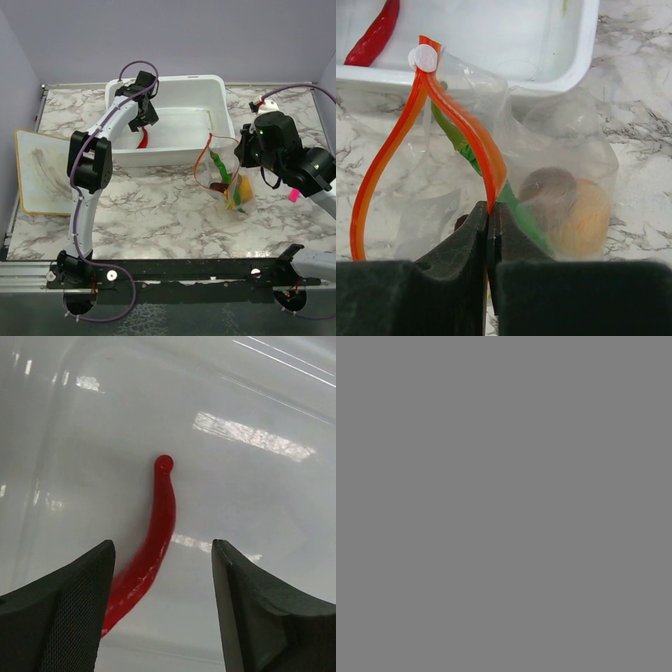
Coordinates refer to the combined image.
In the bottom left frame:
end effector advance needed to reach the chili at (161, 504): 0.04 m
